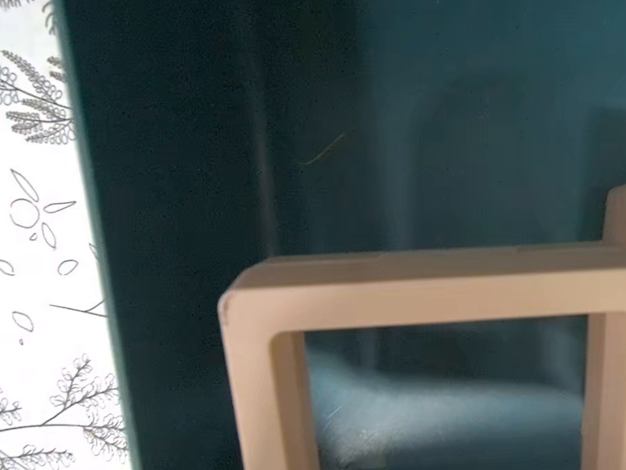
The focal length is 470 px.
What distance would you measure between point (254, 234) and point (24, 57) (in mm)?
78

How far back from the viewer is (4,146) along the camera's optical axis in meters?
0.16

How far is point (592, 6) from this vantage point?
11.0 cm

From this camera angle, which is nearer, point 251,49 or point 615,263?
point 615,263

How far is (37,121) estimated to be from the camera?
6.26 inches

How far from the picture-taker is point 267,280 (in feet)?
0.24

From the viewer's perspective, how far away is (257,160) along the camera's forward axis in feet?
0.45

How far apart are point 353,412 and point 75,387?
8.3 cm

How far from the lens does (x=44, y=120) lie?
15.8cm

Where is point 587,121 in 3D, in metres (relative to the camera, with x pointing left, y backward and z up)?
(-0.072, -0.112, 0.029)

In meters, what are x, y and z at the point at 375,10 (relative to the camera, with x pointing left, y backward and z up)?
(-0.018, -0.127, 0.055)

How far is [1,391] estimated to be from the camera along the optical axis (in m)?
0.17

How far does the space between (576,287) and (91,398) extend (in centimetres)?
14.7

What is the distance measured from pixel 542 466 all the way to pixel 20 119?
17.4cm

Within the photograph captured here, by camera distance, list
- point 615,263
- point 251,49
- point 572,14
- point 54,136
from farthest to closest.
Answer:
point 54,136 → point 251,49 → point 572,14 → point 615,263

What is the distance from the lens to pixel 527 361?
120 millimetres

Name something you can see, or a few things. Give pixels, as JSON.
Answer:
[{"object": "pinkish brooch box", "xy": [440, 288]}]

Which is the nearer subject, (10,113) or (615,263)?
(615,263)
